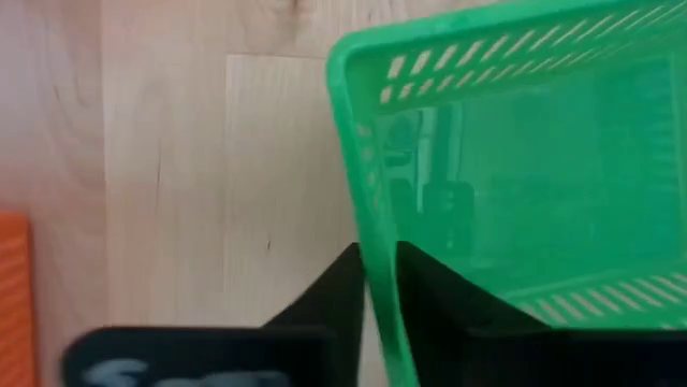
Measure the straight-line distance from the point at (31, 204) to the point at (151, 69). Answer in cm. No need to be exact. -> 7 centimeters
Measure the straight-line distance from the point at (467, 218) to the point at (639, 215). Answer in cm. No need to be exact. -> 7 centimeters
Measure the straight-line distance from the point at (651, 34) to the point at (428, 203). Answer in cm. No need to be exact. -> 10 centimeters
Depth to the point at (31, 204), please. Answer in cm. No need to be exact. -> 14 centimeters
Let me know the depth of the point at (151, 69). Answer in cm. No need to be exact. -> 13 centimeters
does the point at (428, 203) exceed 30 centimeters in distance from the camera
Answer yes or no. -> No
